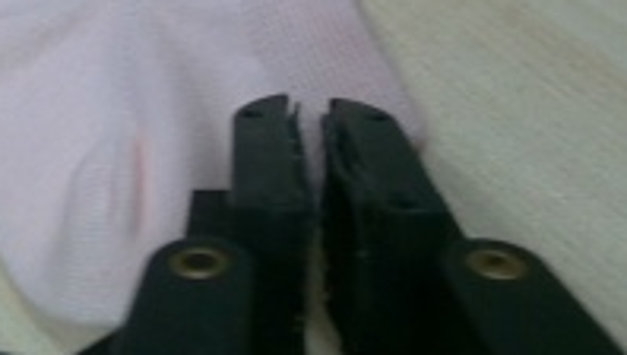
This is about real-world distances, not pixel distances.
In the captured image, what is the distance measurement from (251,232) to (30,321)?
4.5cm

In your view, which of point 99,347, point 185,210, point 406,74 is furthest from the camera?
point 406,74

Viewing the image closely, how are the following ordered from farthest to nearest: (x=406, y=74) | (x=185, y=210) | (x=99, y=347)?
(x=406, y=74)
(x=185, y=210)
(x=99, y=347)

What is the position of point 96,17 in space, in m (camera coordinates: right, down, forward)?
(-0.034, -0.025, 0.102)

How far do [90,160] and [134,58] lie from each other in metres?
0.016

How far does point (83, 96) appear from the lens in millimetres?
98

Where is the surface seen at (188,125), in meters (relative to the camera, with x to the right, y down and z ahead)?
(-0.017, -0.007, 0.093)

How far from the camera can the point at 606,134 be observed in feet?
0.389

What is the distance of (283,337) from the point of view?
77 millimetres

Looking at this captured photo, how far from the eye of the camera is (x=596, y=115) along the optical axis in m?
0.119

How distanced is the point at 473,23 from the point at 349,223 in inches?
2.37

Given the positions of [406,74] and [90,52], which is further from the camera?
[406,74]

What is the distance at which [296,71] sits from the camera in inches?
3.81

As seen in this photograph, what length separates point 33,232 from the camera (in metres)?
0.101

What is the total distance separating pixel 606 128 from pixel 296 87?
0.183 feet

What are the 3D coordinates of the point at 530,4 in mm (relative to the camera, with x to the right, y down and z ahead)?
(39, -31, 125)

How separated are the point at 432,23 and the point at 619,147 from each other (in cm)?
3.7

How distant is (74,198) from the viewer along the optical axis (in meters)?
0.094

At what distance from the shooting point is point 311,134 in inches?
3.74

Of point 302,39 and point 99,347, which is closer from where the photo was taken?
point 99,347

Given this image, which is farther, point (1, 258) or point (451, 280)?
point (1, 258)

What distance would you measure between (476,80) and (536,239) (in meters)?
0.028

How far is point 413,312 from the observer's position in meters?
0.076
